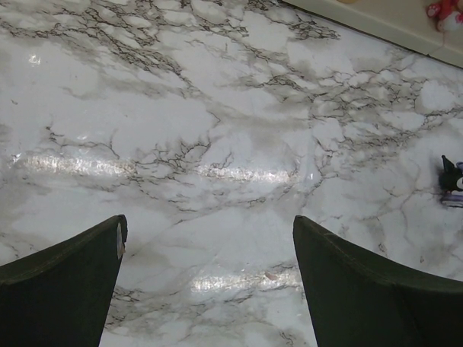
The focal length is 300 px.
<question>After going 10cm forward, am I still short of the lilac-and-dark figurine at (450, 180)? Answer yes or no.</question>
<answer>Yes.</answer>
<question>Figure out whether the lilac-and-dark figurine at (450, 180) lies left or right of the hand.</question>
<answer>The lilac-and-dark figurine at (450, 180)? right.</answer>
